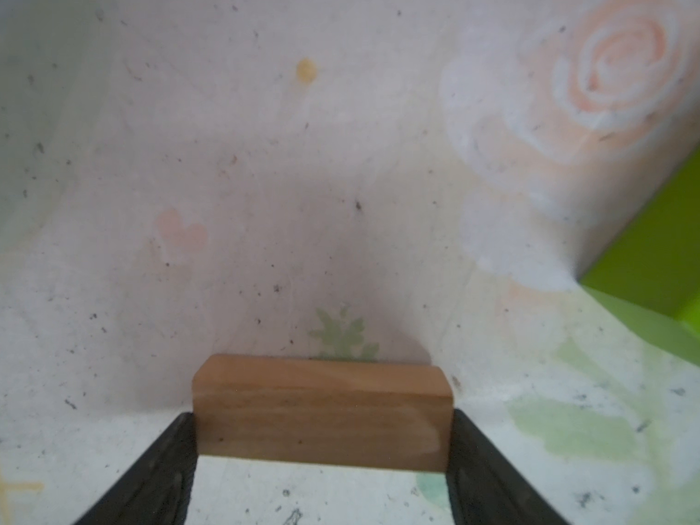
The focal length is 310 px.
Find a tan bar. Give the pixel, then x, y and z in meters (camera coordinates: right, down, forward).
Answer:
[321,394], at (-0.009, 0.035, 0.090)

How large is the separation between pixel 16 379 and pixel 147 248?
68mm

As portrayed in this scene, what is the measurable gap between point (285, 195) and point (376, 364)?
58 millimetres

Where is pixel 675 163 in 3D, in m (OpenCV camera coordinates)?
(0.093, -0.027, 0.098)

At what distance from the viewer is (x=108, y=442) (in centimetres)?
10.6

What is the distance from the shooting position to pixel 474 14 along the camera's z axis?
0.286ft

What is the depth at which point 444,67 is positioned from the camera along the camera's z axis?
0.293ft

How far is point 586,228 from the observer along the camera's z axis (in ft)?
0.33

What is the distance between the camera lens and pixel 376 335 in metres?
0.10

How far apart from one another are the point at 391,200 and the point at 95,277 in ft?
0.32

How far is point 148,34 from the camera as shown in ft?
0.27

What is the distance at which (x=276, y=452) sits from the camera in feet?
0.30

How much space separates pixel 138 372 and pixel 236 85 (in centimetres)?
9.4

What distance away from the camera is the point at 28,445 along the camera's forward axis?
104mm

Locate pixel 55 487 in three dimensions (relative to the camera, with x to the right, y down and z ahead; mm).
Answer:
(-111, 79, 108)

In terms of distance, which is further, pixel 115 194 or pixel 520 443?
pixel 520 443
